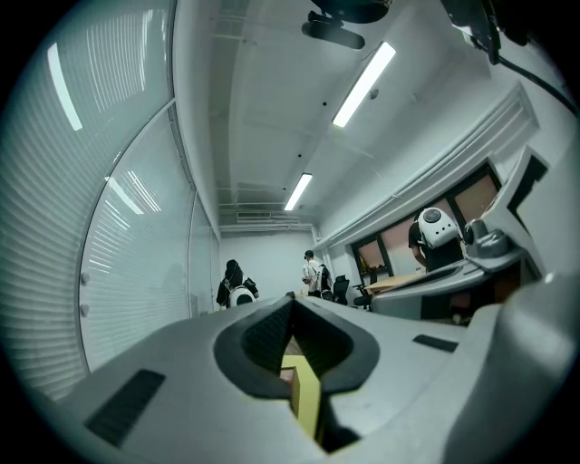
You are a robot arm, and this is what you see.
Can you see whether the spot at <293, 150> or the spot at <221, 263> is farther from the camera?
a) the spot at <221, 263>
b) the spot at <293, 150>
a
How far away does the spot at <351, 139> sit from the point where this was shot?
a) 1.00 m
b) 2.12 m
b
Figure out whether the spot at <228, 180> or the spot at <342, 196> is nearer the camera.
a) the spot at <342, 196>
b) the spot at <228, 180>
b
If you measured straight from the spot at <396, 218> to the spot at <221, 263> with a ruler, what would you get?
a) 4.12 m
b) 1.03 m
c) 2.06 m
a
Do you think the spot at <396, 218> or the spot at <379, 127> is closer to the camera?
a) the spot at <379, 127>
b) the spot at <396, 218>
a
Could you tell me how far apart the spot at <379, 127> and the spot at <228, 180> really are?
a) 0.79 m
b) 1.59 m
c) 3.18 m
c
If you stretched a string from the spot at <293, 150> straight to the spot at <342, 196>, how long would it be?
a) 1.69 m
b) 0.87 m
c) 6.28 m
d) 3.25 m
a
